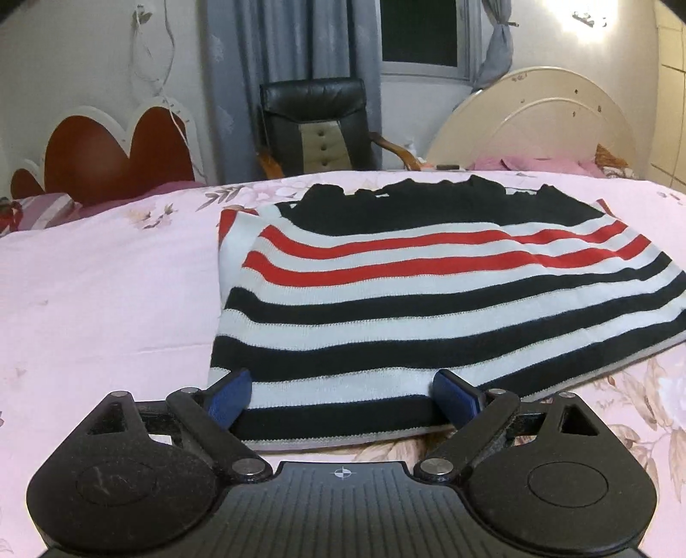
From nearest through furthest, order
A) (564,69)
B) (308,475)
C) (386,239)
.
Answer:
(308,475) < (386,239) < (564,69)

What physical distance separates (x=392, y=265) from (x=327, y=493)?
17.5 cm

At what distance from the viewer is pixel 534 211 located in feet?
0.98

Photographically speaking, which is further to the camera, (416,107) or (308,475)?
(416,107)

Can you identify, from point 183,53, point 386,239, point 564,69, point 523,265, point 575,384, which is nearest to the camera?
point 575,384

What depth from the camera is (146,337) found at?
177mm

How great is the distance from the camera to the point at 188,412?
0.271 feet

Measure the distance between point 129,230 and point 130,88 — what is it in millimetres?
1398

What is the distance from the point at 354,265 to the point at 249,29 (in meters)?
1.37

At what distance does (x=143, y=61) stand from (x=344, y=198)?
1.54 metres

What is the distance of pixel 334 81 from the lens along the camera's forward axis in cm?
111.2

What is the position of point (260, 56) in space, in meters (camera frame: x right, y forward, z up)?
(-0.356, 1.048, 1.015)

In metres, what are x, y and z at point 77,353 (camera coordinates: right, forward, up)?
(-0.188, 0.165, -0.040)

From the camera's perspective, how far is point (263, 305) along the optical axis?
0.18 m

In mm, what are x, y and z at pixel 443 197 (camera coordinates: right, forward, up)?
(107, 321, 106)

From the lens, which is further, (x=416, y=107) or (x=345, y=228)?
(x=416, y=107)

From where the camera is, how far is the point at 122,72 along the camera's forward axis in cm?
97.5

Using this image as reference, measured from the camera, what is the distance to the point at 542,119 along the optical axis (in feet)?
4.51

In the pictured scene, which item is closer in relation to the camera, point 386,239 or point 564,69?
point 386,239

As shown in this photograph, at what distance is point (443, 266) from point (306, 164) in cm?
112.0

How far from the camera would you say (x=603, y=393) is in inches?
5.25

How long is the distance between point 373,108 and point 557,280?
132.5 cm

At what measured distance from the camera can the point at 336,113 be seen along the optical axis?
3.793ft
